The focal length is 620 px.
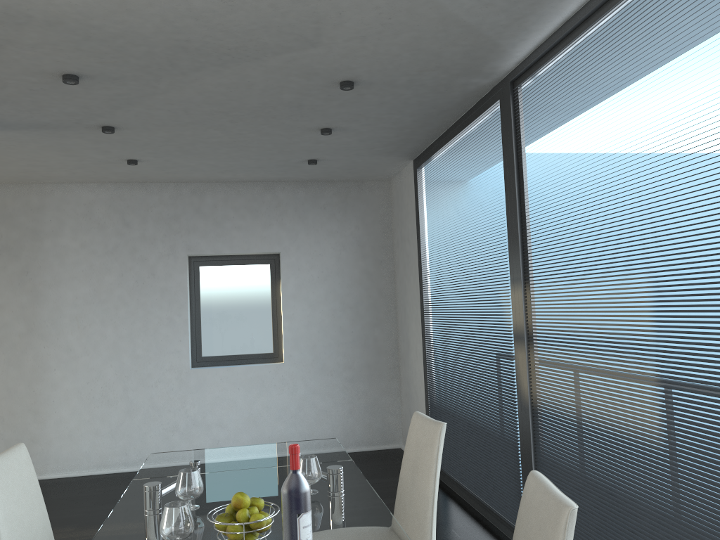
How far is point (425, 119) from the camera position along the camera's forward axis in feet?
14.2

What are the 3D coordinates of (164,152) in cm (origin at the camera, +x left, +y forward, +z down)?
(154, 492, -92)

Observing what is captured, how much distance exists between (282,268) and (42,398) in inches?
97.6

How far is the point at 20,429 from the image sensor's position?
5.63 meters

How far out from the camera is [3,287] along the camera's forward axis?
5.69 metres

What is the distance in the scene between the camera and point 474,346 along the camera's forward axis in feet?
13.8

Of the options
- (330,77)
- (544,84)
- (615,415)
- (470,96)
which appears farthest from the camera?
(470,96)

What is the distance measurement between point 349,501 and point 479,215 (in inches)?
92.9

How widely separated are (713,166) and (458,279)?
8.26 feet

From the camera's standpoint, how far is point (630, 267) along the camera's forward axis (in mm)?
2525

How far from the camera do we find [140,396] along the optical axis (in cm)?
584

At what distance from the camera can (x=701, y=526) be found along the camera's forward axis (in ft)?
7.02

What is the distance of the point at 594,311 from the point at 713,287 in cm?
71

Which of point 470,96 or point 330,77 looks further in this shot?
point 470,96

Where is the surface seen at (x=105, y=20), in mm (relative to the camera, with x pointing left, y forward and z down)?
(1099, 2696, -1078)

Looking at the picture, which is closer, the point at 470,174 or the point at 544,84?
the point at 544,84

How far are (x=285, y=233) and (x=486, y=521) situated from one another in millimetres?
3318

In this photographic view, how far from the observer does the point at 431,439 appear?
7.86 feet

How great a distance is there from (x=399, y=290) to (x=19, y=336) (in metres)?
3.56

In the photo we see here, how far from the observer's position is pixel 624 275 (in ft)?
8.41

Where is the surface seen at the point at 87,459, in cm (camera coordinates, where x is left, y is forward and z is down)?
(250, 572, 174)

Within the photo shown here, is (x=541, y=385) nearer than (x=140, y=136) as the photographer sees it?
Yes

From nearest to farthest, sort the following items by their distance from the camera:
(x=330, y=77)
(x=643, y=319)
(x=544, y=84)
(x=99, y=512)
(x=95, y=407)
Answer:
1. (x=643, y=319)
2. (x=544, y=84)
3. (x=330, y=77)
4. (x=99, y=512)
5. (x=95, y=407)
